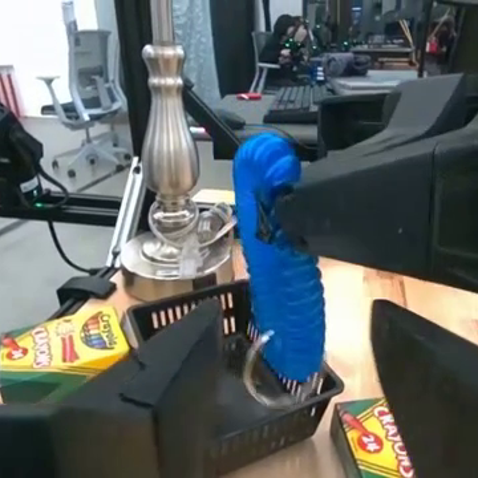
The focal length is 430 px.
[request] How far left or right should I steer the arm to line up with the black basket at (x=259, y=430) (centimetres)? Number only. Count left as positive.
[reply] 1.3
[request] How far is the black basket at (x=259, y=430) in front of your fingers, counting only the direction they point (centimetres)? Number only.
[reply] 11.1
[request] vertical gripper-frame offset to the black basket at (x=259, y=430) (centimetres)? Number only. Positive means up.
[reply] -14.6
